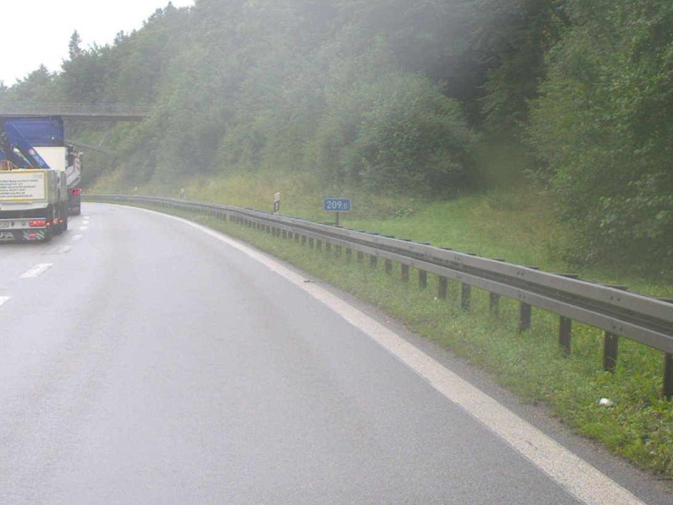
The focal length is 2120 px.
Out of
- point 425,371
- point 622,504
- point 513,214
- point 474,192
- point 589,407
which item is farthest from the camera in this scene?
point 474,192

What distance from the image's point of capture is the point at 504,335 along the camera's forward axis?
19.9m

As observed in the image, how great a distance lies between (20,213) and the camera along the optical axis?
54375 mm

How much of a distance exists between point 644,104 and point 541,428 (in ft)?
70.4

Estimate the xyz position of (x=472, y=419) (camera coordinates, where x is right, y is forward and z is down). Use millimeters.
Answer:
(867, 13588, 1056)

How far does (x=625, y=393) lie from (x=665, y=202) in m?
20.7

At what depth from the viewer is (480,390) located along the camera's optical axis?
15.7m

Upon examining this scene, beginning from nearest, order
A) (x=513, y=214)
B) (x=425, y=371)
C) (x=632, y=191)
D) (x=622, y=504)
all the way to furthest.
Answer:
(x=622, y=504) < (x=425, y=371) < (x=632, y=191) < (x=513, y=214)

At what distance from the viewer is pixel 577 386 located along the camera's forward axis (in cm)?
1505

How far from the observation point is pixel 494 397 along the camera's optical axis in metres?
15.3

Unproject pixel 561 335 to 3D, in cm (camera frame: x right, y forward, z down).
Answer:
(208, 1980, 77)

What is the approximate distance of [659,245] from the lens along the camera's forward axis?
132 feet

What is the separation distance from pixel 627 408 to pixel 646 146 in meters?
20.6

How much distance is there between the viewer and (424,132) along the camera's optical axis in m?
75.1

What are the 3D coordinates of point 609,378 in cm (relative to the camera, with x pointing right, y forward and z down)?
(200, 1564, 92)

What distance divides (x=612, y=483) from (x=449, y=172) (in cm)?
6440

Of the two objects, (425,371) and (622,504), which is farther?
(425,371)

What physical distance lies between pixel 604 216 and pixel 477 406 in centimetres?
2671

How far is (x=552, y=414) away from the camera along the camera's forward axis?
47.0 ft

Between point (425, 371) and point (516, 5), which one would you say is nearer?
point (425, 371)

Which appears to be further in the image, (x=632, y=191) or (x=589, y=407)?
(x=632, y=191)

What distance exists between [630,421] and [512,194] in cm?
5896

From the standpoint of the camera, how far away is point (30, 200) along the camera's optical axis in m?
53.4
